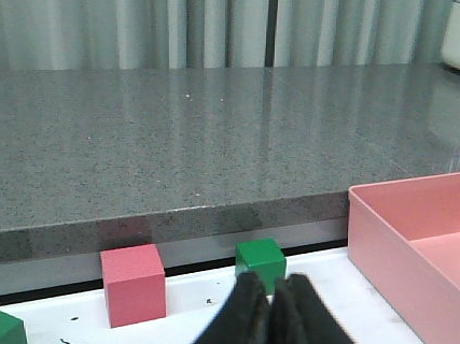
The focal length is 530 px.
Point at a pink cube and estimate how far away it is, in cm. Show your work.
Position in the image: (133, 269)
Edges: (129, 247), (140, 321)
Span in pixels = √((140 − 129)² + (321 − 247)²) = 75 px
Real span ≈ 8.2 cm
Depth = focal length × real span / span in pixels = 530 × 8.2 / 75 = 57.9 cm
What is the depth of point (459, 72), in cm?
131.2
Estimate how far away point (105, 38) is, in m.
1.085
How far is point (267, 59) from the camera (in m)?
1.227
